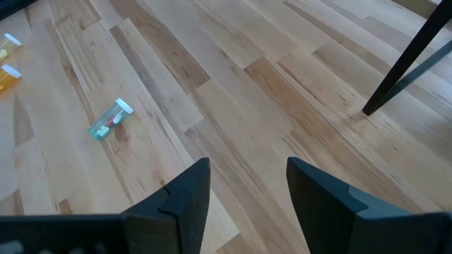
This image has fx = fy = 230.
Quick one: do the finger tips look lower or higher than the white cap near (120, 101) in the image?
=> Lower
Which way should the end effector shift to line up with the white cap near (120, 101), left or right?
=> Left
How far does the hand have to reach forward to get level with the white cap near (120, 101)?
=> 0.216 m
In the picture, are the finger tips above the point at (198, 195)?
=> Yes
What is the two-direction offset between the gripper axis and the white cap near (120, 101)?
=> 0.167 m left and 0.023 m down
